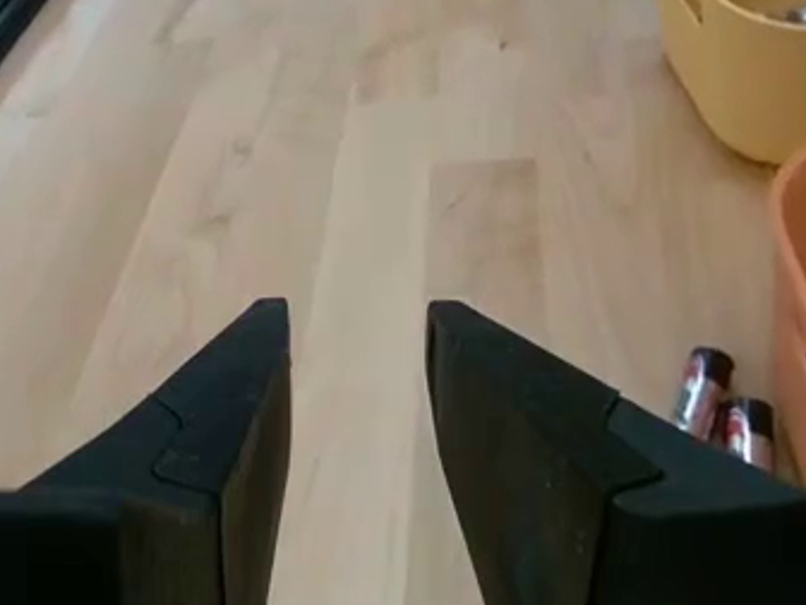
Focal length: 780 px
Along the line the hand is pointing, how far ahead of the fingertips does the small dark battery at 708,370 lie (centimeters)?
12.3 centimeters or so.
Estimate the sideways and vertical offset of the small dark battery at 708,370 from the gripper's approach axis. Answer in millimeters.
Move 123 millimeters right and 85 millimeters down.
